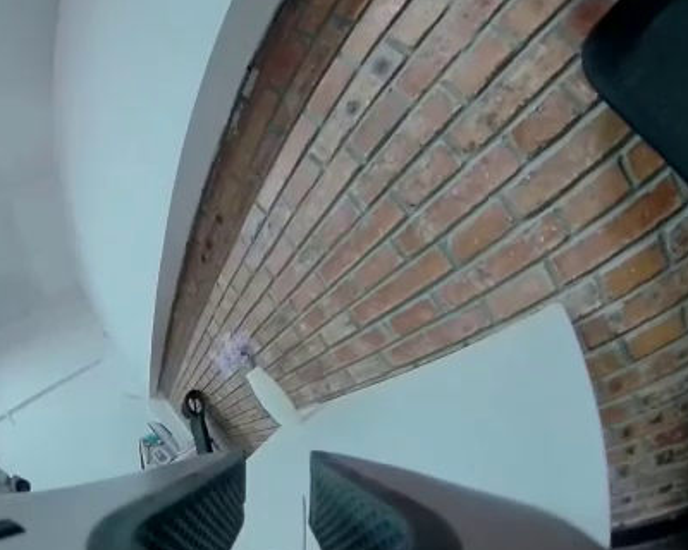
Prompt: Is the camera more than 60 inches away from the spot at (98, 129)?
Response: No

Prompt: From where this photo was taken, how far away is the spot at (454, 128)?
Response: The spot at (454, 128) sits about 39.8 centimeters away.

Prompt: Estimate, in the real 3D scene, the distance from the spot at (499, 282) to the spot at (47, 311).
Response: My estimate is 396.9 centimeters.

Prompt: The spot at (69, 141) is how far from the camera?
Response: About 91.0 centimeters.

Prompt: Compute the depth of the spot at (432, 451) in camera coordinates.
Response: It's roughly 29.3 centimeters from the lens.

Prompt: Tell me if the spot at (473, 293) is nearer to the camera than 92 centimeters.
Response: Yes

